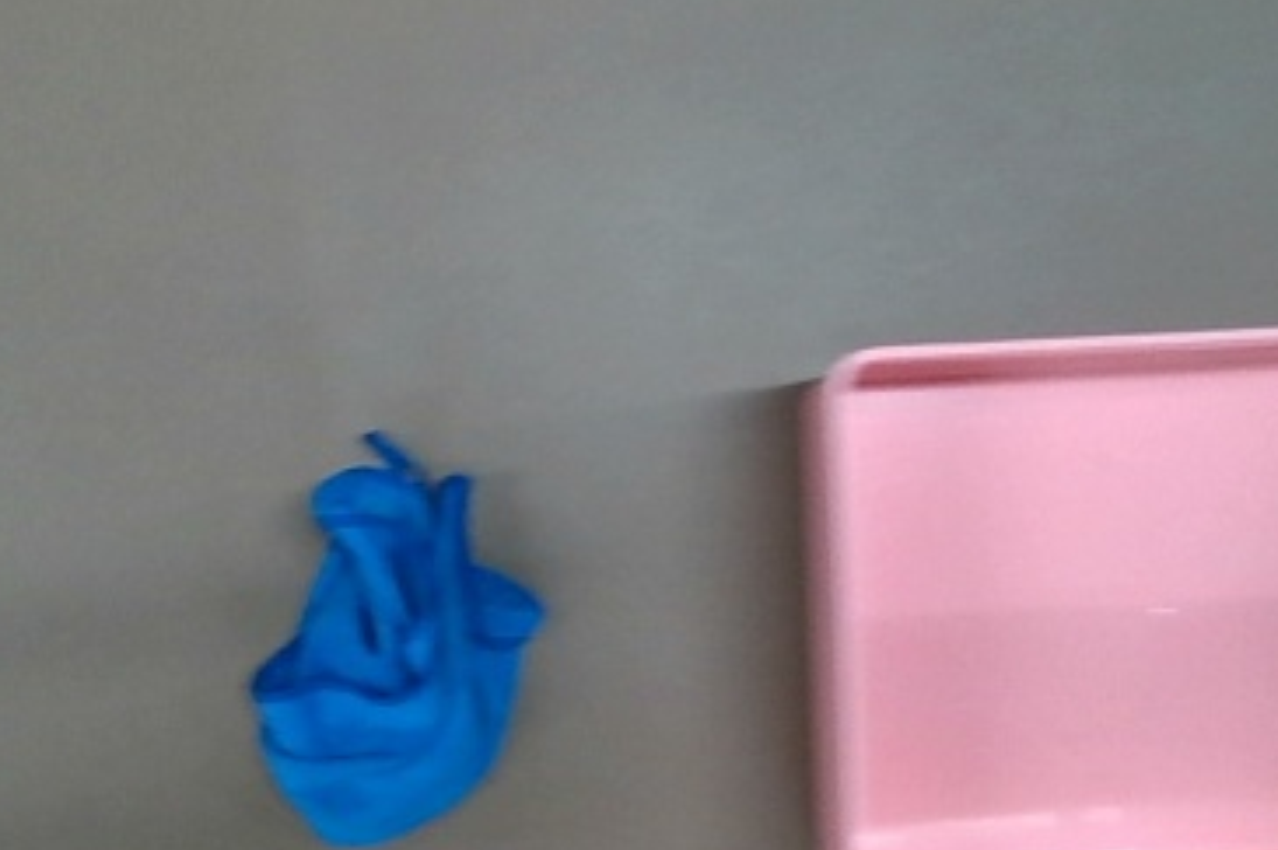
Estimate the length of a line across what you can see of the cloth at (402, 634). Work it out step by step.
Actual size ≈ 15.7 cm
Edges: (334, 840), (455, 478)
Apparent size = √((455 - 334)² + (840 - 478)²) = 382 px
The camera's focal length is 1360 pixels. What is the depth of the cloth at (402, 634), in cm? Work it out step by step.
Depth = focal length × actual size / apparent size = 1360 × 15.7 / 382 = 55.9 cm
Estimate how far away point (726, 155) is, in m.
0.544
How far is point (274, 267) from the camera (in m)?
0.548
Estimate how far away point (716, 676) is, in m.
0.579
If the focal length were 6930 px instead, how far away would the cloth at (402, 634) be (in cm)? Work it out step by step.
Depth = focal length × actual size / apparent size = 6930 × 15.7 / 382 = 284.8 cm
